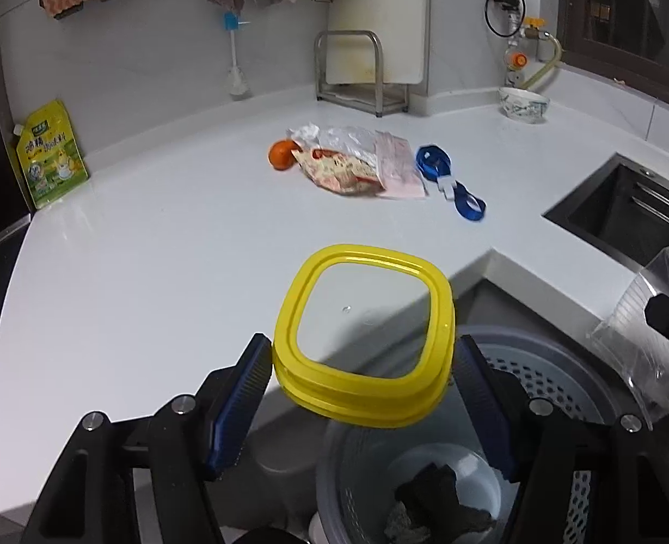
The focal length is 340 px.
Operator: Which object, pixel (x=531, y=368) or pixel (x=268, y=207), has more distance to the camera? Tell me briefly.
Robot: Seen from the camera, of pixel (x=531, y=368) and pixel (x=268, y=207) the further one is pixel (x=268, y=207).
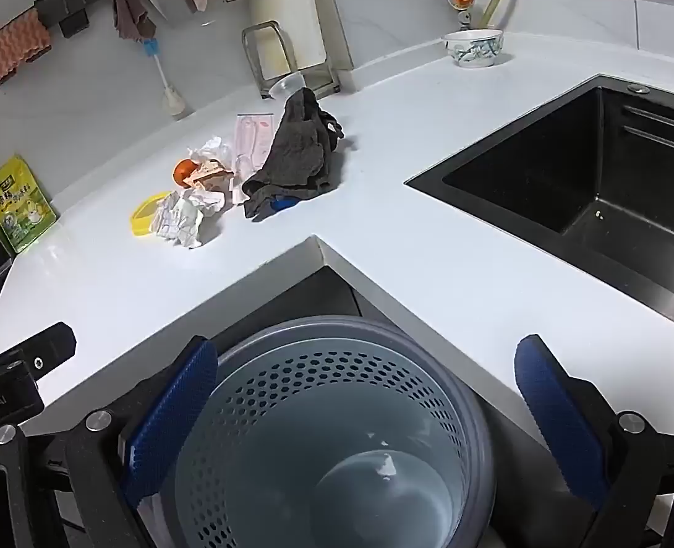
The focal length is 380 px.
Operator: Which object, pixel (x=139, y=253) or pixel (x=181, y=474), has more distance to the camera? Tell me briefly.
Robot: Seen from the camera, of pixel (x=139, y=253) and pixel (x=181, y=474) the further one is pixel (x=139, y=253).
